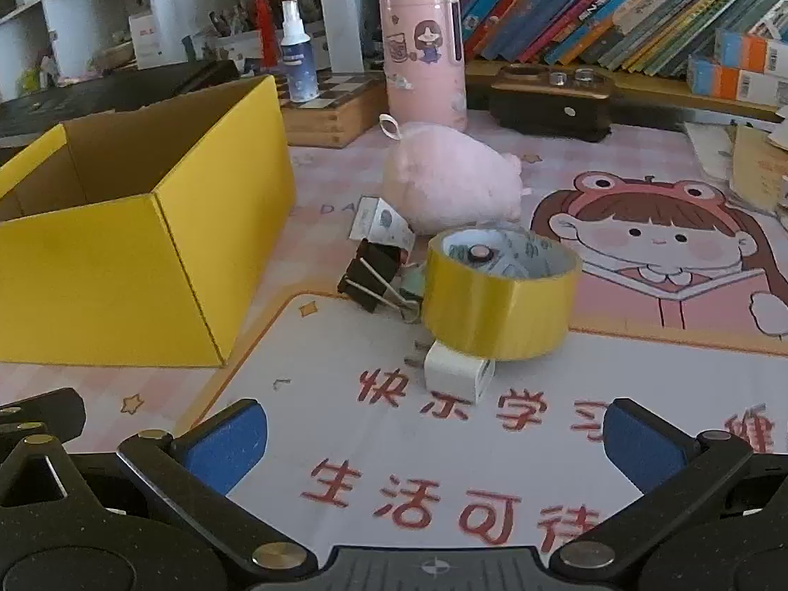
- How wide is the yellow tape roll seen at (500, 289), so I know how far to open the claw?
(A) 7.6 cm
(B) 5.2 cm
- (A)
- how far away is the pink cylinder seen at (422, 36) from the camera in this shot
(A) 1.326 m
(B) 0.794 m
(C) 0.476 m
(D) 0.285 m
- (C)
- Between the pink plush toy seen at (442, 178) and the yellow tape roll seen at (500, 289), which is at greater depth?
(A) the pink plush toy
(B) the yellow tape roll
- (A)
